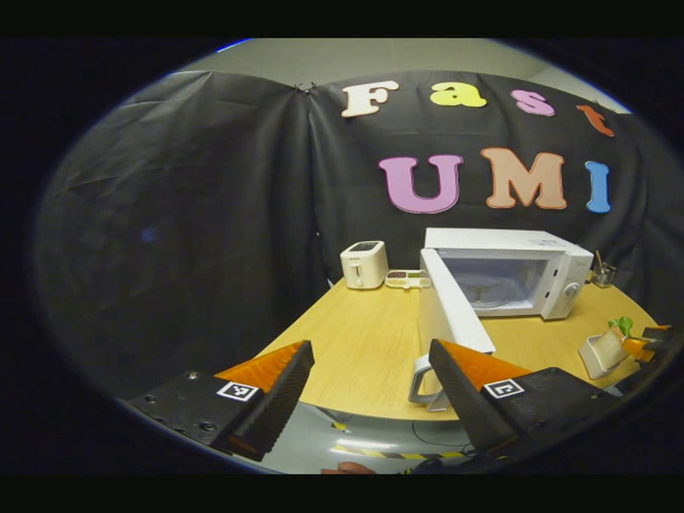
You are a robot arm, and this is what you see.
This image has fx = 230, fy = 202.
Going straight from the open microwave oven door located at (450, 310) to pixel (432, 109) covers 834 millimeters.
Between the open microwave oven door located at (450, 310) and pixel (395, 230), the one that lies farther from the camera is pixel (395, 230).
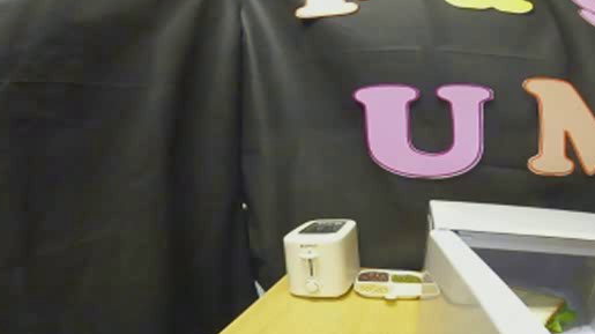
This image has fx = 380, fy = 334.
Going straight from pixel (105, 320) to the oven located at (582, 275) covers 895 millimeters.
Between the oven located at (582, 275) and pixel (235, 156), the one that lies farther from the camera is pixel (235, 156).
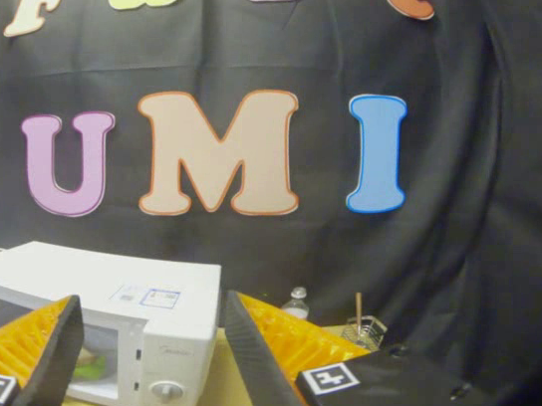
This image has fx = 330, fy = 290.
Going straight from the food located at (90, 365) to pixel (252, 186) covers 518 millimeters.
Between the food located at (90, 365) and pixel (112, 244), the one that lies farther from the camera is pixel (112, 244).
